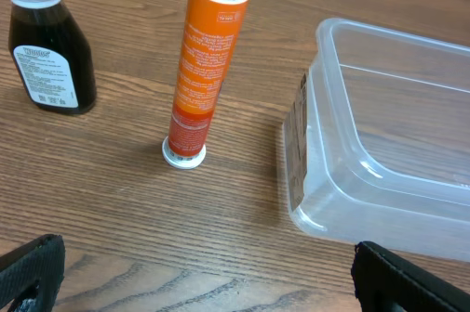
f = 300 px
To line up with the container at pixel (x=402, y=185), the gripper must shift right.
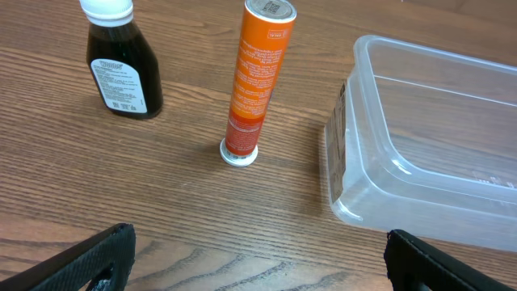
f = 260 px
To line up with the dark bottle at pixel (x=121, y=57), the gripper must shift left.
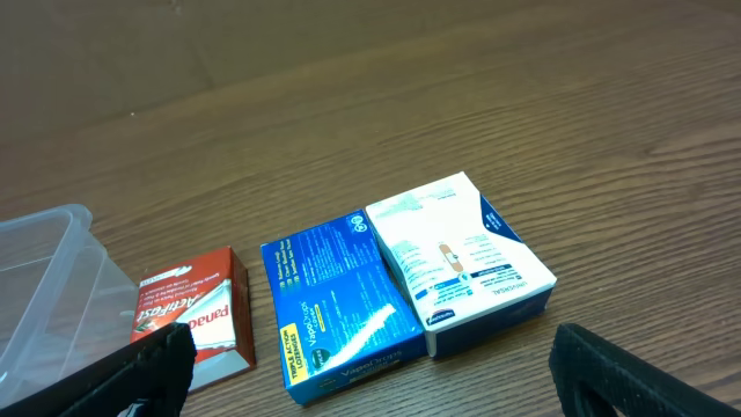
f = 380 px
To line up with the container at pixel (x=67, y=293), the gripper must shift left.
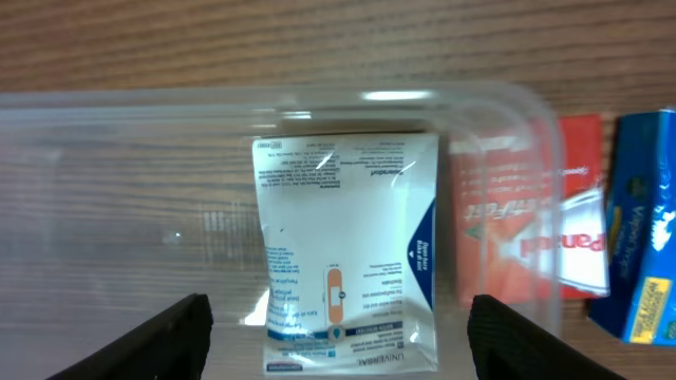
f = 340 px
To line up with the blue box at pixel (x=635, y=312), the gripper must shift right.
